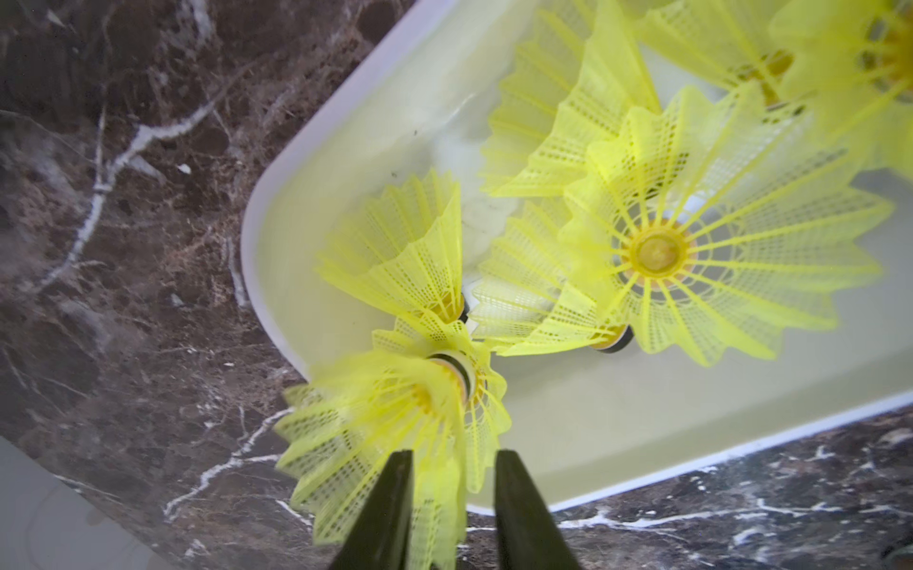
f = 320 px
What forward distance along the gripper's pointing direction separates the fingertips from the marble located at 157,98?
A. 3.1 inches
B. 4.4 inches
B.
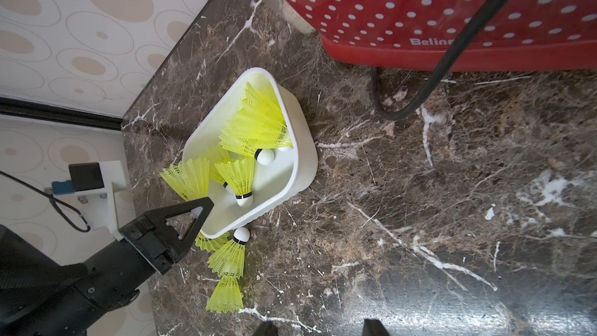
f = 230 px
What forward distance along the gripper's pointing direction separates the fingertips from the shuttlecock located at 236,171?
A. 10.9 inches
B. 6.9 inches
A.
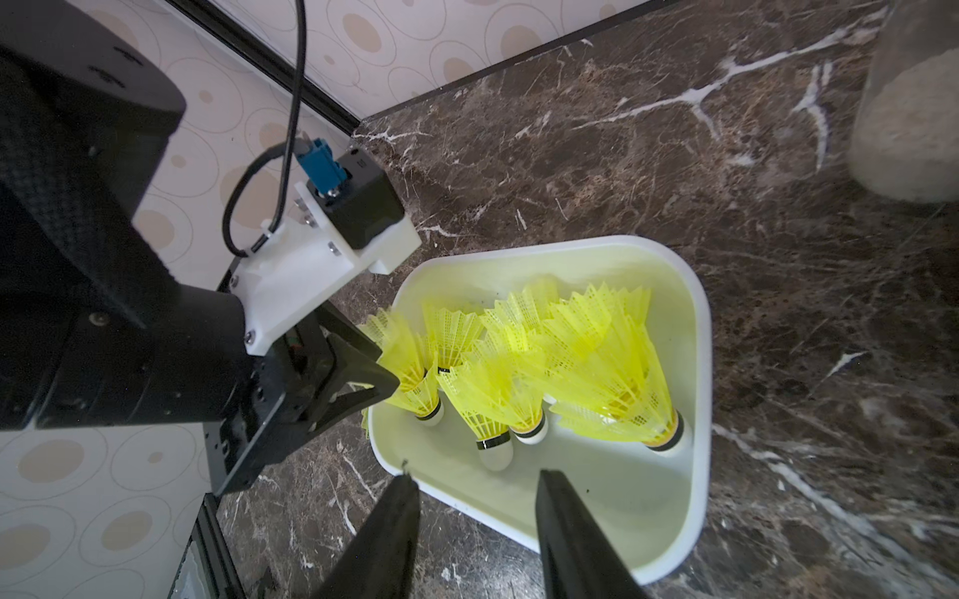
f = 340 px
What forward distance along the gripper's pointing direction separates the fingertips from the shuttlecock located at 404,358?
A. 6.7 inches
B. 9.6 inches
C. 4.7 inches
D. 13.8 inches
A.
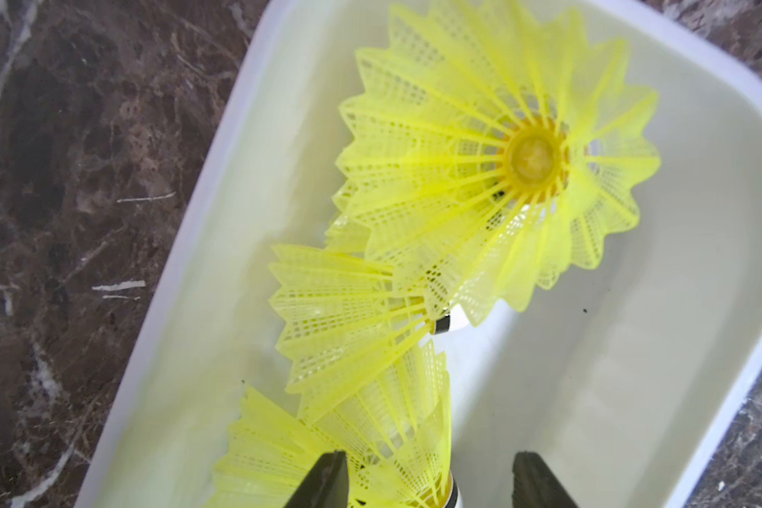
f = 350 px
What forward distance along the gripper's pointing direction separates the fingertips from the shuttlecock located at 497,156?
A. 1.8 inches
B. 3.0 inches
A.
